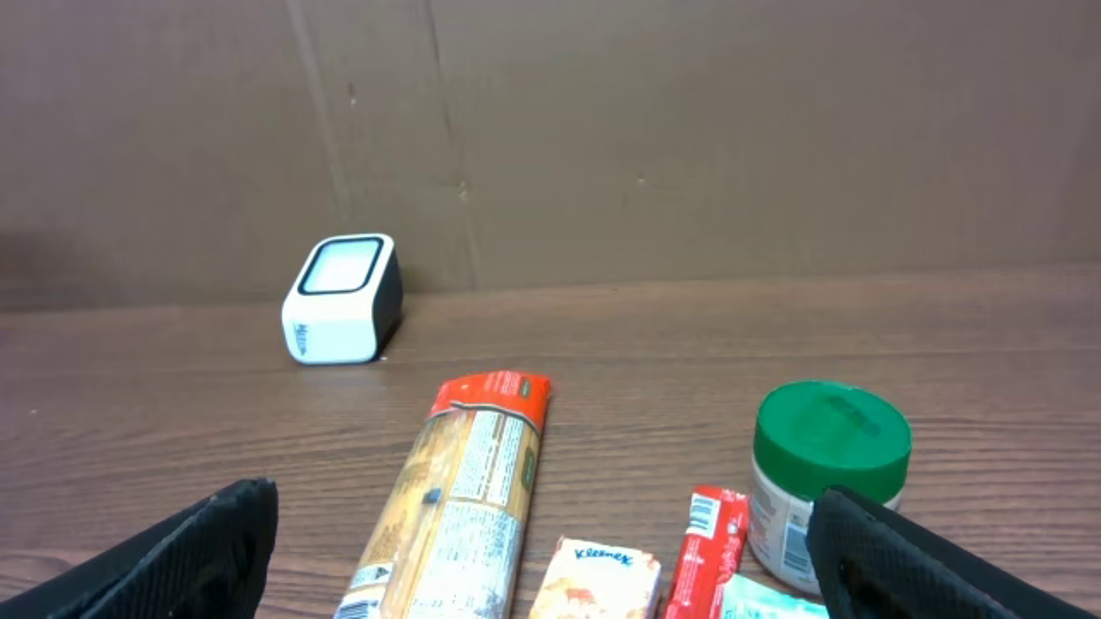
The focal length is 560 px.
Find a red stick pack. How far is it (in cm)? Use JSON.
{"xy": [713, 547], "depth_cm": 28.9}
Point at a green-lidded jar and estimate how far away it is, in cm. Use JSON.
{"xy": [831, 437], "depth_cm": 25.0}
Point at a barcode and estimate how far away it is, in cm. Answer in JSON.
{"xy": [706, 506], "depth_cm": 31.4}
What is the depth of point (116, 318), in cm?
69.5
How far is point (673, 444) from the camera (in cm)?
37.9
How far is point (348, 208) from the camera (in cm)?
63.6
